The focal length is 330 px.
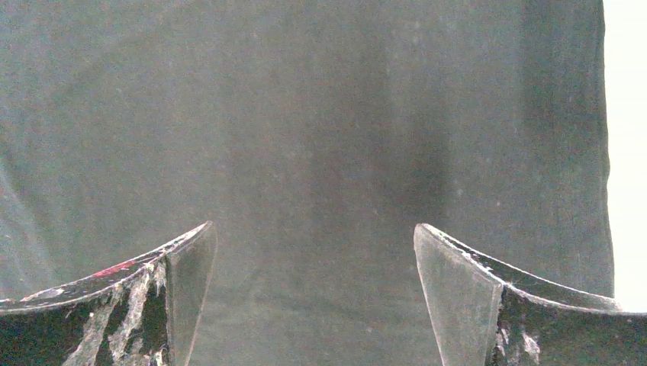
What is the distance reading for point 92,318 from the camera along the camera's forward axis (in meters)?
0.07

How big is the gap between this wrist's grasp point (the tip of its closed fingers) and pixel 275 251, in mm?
106

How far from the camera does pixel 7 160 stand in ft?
1.11

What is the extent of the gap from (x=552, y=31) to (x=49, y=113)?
1.367 feet

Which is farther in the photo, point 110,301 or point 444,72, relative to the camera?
point 444,72

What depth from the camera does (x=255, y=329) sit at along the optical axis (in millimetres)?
254

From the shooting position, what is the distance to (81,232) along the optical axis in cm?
30.9

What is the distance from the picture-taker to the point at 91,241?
305mm

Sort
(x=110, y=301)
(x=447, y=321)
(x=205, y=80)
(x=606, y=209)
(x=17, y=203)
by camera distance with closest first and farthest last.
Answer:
(x=110, y=301)
(x=447, y=321)
(x=606, y=209)
(x=205, y=80)
(x=17, y=203)

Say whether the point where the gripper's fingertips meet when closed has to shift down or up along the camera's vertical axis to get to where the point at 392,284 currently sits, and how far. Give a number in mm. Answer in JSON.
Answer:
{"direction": "down", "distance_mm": 46}

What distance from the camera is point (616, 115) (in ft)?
0.58

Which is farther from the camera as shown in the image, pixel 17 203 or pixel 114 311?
pixel 17 203

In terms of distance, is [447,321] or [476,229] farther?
[476,229]

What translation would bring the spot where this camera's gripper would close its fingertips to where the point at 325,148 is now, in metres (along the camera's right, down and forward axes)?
(0.005, -0.046, 0.082)

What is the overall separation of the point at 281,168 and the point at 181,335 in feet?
0.48

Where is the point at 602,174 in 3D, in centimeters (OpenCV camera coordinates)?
(15.5, -0.6, 18.1)

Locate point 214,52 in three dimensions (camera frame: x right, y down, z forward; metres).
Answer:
(-0.086, -0.103, 0.256)

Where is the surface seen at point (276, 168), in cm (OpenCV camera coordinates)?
(-3.5, -1.3, 24.3)

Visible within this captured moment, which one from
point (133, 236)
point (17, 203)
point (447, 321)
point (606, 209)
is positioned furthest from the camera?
point (17, 203)

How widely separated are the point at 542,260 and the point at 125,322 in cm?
21.0

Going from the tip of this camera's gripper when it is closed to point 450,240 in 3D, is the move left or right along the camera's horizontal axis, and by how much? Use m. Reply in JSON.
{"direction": "right", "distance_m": 0.050}

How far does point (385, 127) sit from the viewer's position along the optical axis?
0.22m

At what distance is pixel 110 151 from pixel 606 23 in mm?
369

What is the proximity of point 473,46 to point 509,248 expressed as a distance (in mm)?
124

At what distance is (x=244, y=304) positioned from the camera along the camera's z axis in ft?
0.84

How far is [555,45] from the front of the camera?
0.18m
